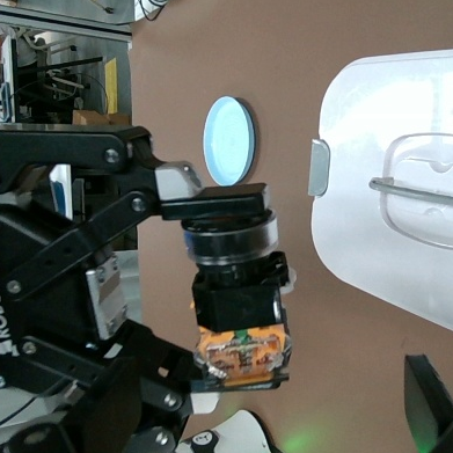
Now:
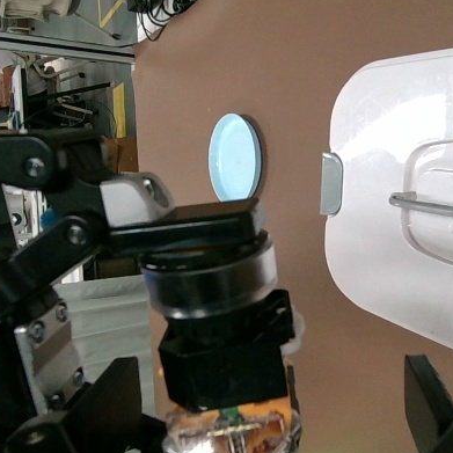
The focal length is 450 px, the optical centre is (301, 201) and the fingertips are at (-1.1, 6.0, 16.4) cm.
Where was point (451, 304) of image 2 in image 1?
[417, 275]
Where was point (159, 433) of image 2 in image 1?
[183, 354]
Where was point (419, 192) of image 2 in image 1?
[396, 178]
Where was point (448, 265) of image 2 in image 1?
[417, 243]
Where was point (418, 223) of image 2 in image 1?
[394, 205]
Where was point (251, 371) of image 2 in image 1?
[258, 305]
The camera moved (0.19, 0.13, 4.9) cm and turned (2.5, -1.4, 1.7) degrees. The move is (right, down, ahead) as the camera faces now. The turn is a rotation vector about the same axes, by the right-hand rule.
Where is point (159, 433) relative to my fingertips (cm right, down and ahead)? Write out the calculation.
In image 1: (183, 354)
Lens distortion: small
Without the rotation = (183, 354) rotated by (-2.5, 1.4, -1.7) degrees = (198, 379)
Parallax in y = 379 - 433 = -54 px
Pixels from centre = 379 - 201 = 178 px
Depth = (focal length * move down - pixels from centre * move ahead) / parallax = (450 * 0.13 - 178 * 4.9) / (-54) = (58.5 - 872.2) / (-54) = -813.7 / (-54) = 15.1 cm
Right of the camera = (x - centre x) * depth / focal length = (159 - 301) * 15.1 / 450 = -4.8 cm
Down from the camera = (y - centre y) * depth / focal length = (433 - 201) * 15.1 / 450 = 7.8 cm
From the fingertips = (right, down, depth) - fingertips = (-4.8, 7.8, 15.1) - (-1.1, 6.0, 16.4) = (-3.7, 1.8, -1.3) cm
Between the fingers? maybe
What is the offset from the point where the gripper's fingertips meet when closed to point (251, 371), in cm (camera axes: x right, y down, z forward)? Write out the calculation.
In image 1: (258, 305)
Lens distortion: small
Without the rotation = (258, 305) rotated by (-2.5, 1.4, -1.7) degrees = (272, 327)
Parallax in y = 327 - 371 = -44 px
Pixels from centre = 327 - 201 = 126 px
Depth = (focal length * move down - pixels from centre * move ahead) / parallax = (450 * 0.13 - 126 * 4.9) / (-44) = (58.5 - 617.4) / (-44) = -558.9 / (-44) = 12.7 cm
Right of the camera = (x - centre x) * depth / focal length = (251 - 301) * 12.7 / 450 = -1.4 cm
Down from the camera = (y - centre y) * depth / focal length = (371 - 201) * 12.7 / 450 = 4.8 cm
From the fingertips = (right, down, depth) - fingertips = (-1.4, 4.8, 12.7) - (-1.1, 6.0, 16.4) = (-0.3, -1.2, -3.7) cm
Between the fingers? maybe
